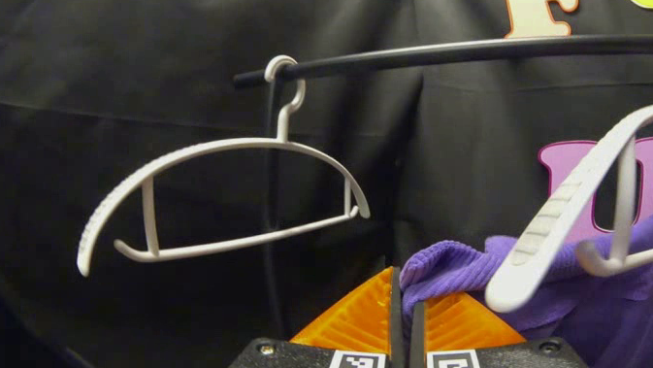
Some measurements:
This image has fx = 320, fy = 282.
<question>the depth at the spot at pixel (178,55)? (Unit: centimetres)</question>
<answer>33.9 cm</answer>
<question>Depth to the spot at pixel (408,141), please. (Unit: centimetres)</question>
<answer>72.9 cm</answer>
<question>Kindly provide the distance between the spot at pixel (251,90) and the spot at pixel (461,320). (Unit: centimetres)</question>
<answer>41.8 cm</answer>
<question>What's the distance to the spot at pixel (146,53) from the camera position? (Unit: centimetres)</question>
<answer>30.9 cm</answer>
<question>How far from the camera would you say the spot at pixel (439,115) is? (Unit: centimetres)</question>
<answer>68.3 cm</answer>
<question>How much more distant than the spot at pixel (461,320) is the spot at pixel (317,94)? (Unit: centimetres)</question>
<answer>42.4 cm</answer>
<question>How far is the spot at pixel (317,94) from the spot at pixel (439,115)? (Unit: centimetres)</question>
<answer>32.9 cm</answer>
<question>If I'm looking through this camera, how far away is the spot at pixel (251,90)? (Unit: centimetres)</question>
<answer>42.4 cm</answer>
